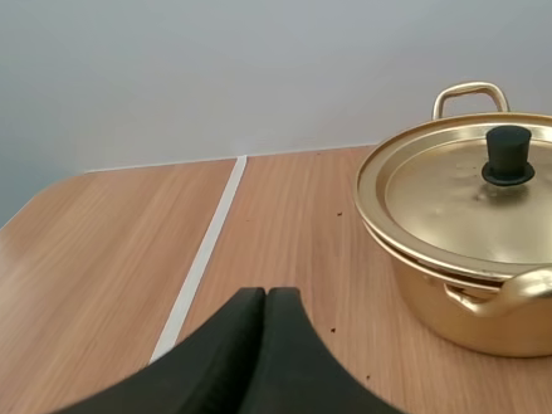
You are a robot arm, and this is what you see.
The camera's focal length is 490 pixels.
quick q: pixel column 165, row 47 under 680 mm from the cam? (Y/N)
Y.

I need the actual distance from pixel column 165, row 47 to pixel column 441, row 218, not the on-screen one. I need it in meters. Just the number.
0.324

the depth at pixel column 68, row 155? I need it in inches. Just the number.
21.6

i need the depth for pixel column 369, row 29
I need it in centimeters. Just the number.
42.3

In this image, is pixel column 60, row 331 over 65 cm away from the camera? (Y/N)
N.

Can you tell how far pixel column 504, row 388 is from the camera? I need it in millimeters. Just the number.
237

